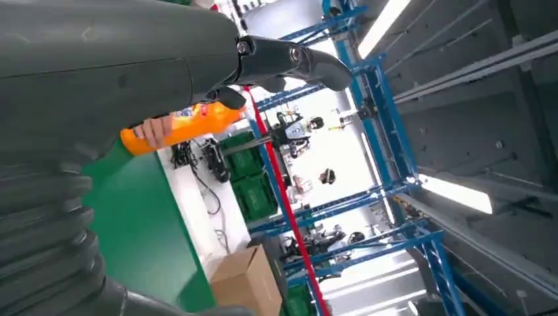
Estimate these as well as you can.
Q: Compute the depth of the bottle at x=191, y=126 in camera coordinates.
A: 65.2 centimeters.
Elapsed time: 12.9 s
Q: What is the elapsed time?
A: 12.9 s
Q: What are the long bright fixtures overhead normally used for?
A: Lighting the room
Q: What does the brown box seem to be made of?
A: Cardboard
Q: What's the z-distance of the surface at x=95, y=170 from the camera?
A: 50.2 centimeters.
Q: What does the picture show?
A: A tilted view of an indoor workspace with a dark robotic hand in front, an orange bottle, a green surface, boxes and blue metal framing.
